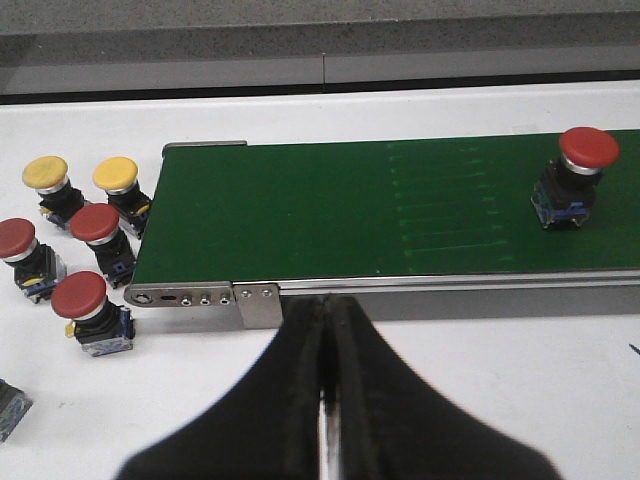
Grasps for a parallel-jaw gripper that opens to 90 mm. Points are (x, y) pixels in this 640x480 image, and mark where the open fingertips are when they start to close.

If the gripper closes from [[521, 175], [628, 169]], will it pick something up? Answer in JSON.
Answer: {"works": true}

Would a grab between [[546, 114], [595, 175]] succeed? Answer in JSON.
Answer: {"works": false, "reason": "finger_hits_object"}

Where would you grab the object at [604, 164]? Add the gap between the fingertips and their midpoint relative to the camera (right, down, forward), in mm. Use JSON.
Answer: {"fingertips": [[533, 158], [618, 191]], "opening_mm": 61, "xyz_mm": [187, -32, 364]}

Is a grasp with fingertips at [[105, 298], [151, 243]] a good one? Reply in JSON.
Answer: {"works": false, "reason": "finger_hits_object"}

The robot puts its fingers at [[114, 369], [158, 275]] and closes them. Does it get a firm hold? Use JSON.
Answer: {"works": false, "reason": "misses"}

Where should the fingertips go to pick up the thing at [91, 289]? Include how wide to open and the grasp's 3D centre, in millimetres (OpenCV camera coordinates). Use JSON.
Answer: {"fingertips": [[56, 337], [127, 286]], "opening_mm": 60, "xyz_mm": [-175, 72, 380]}

